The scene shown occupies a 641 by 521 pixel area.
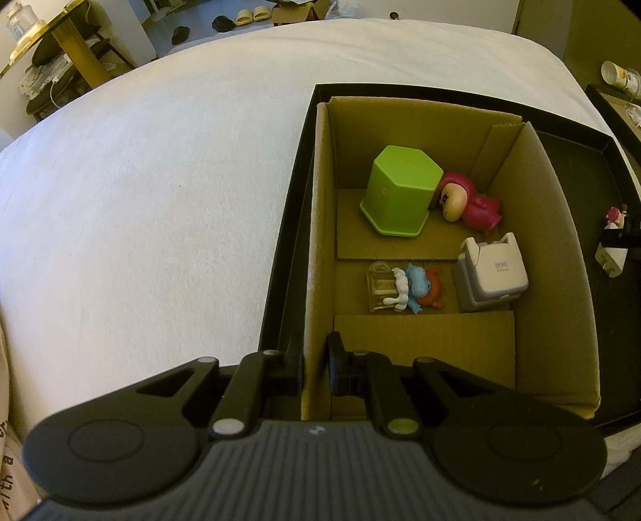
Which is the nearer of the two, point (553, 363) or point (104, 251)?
point (553, 363)

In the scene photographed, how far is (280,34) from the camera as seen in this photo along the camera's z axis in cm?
37.5

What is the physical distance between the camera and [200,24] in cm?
134.1

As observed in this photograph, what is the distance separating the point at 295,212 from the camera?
0.238 meters

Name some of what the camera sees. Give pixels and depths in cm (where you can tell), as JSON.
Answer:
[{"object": "cardboard box", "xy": [316, 224]}, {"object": "pink figurine", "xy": [473, 204], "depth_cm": 19.2}, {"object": "black tray", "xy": [288, 256], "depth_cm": 22.5}, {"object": "green hexagonal cup", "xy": [396, 190], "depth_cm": 17.4}, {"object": "grey-white block toy", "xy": [490, 275], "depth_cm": 16.1}, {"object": "white bed", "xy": [140, 180], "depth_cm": 29.7}]

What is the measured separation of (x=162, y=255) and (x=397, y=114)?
0.229m

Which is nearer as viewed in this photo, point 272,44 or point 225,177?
point 225,177

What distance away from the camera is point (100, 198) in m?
0.302

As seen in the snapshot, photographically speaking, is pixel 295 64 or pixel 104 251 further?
pixel 295 64

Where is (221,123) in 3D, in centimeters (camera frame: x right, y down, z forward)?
(-11.1, -16.9, 30.7)

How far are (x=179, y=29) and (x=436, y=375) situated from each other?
84.08 inches

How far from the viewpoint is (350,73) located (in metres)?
0.315

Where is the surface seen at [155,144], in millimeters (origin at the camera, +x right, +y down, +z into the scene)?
(-205, -158, 317)

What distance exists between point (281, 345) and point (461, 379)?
14.6 centimetres

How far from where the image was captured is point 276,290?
8.26 inches

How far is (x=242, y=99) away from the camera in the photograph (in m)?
0.319

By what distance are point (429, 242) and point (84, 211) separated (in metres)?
0.402

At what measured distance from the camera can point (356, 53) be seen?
1.084 ft
